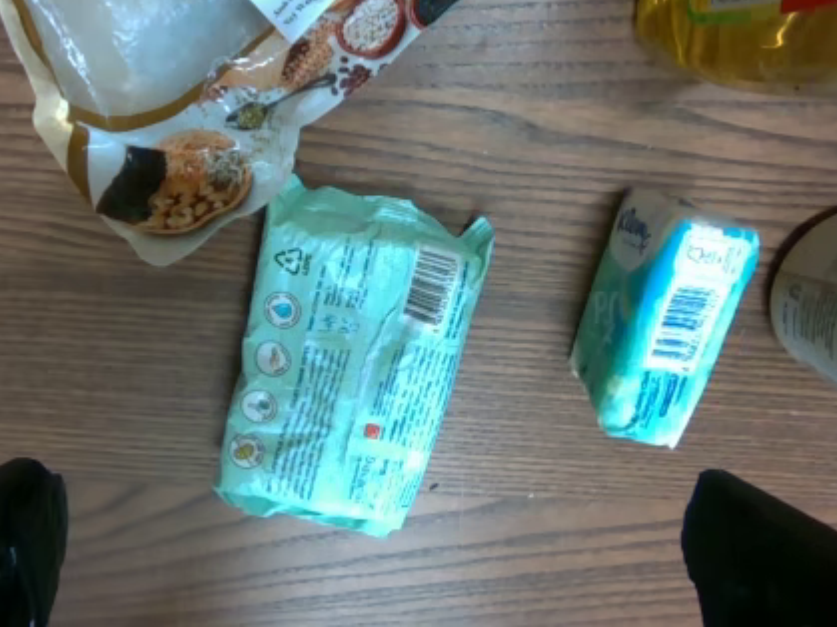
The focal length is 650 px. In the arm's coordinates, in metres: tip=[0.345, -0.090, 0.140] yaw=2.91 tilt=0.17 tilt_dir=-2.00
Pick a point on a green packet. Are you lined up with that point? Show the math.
Green packet: at (370, 280)
Going straight down, the gripper lands at: (355, 262)
Gap right in the picture ~ 0.005 m
Gap up in the picture ~ -0.007 m
Picture right, in the arm's axes = (cos(yaw), sin(yaw)) = (cos(2.91), sin(2.91)) = (-0.973, 0.230)
Picture up, in the arm's axes = (-sin(yaw), cos(yaw)) = (-0.230, -0.973)
Move = gap right * picture right + gap up * picture up = 0.005 * (-0.973, 0.230) + (-0.007) * (-0.230, -0.973) = (-0.003, 0.008) m
Goal = tip + move = (0.345, -0.090) + (-0.003, 0.008) = (0.342, -0.082) m
Length of the move = sqrt((-0.003)**2 + 0.008**2) = 0.009 m
Lined up (within 0.02 m)? 0.009 < 0.02, so yes
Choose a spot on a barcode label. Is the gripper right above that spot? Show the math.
Barcode label: at (436, 274)
Going straight down, the gripper lands at: (355, 262)
Gap right in the picture ~ 0.027 m
Gap up in the picture ~ -0.005 m
Picture right, in the arm's axes = (cos(yaw), sin(yaw)) = (cos(2.91), sin(2.91)) = (-0.973, 0.230)
Picture up, in the arm's axes = (-sin(yaw), cos(yaw)) = (-0.230, -0.973)
Move = gap right * picture right + gap up * picture up = 0.027 * (-0.973, 0.230) + (-0.005) * (-0.230, -0.973) = (-0.025, 0.011) m
Goal = tip + move = (0.345, -0.090) + (-0.025, 0.011) = (0.320, -0.079) m
Length of the move = sqrt((-0.025)**2 + 0.011**2) = 0.027 m
Lined up (within 0.02 m)? 0.027 >= 0.02, so no
